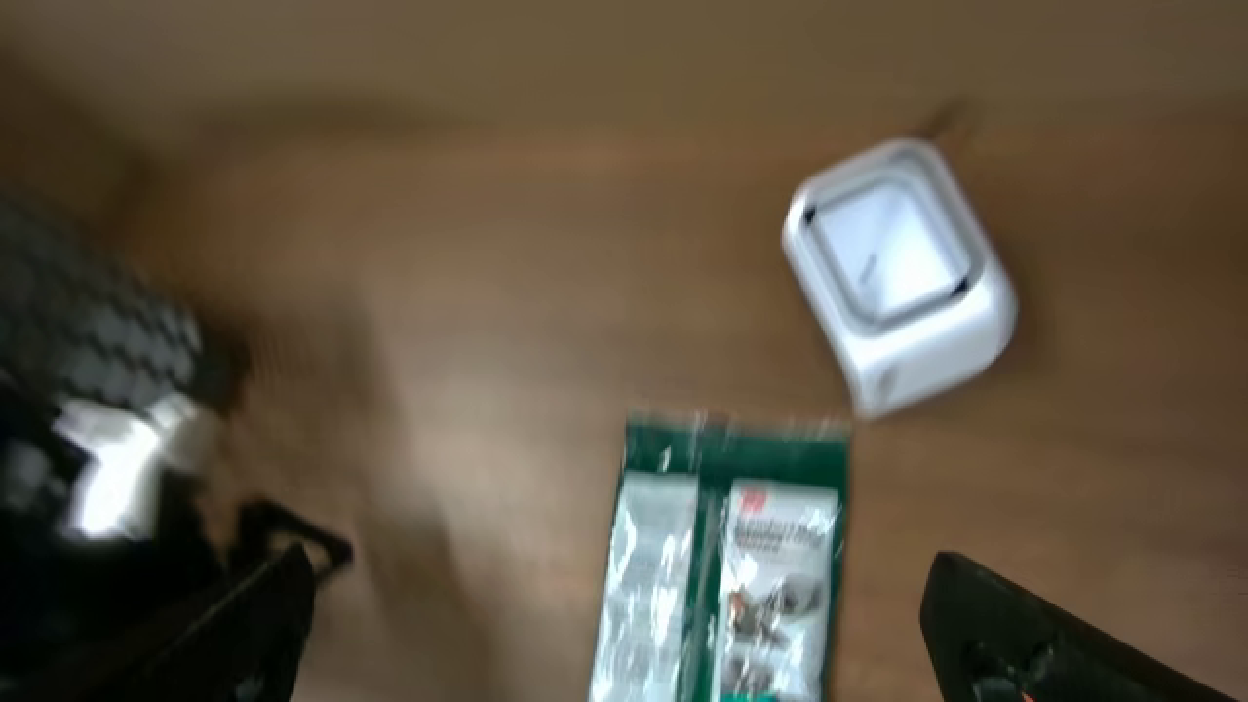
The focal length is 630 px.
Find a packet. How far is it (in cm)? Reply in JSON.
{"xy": [722, 587], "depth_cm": 37.0}
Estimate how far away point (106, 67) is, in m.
0.656
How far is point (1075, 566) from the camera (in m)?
0.326
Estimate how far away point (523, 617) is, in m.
0.402
